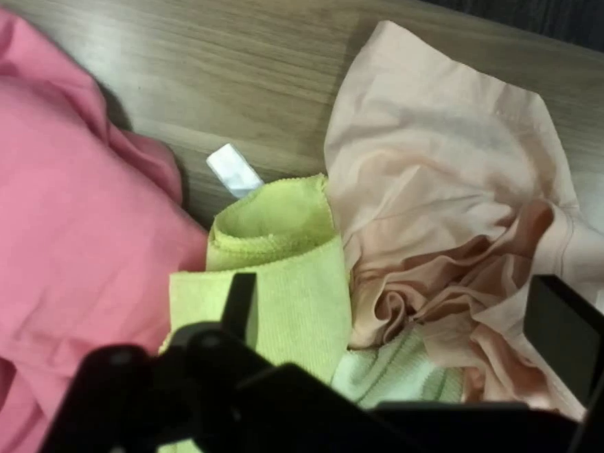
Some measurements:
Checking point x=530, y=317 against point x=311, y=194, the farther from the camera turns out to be point x=311, y=194.
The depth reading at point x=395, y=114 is 296 mm.
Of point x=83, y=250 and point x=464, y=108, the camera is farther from point x=464, y=108.
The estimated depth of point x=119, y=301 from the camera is 259 mm.
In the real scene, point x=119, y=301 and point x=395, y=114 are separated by 186 mm, point to point.
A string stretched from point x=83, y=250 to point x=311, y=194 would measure 126 mm.
